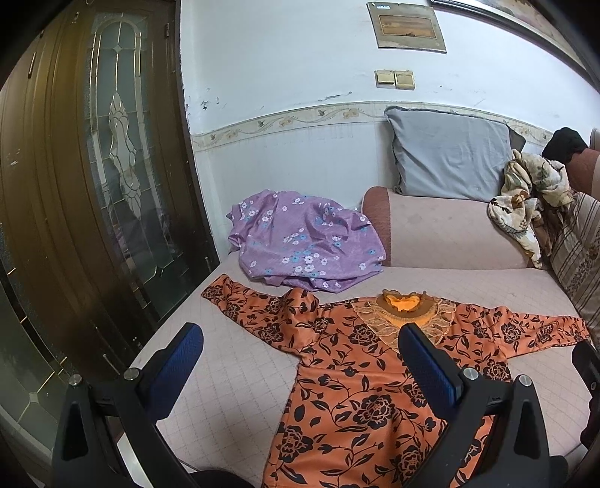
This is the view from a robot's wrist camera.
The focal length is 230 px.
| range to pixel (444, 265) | 69.6 cm. |
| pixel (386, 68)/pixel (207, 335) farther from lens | Pixel (386, 68). |
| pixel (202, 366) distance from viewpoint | 44.5 cm. |
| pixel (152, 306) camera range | 87.5 cm. |
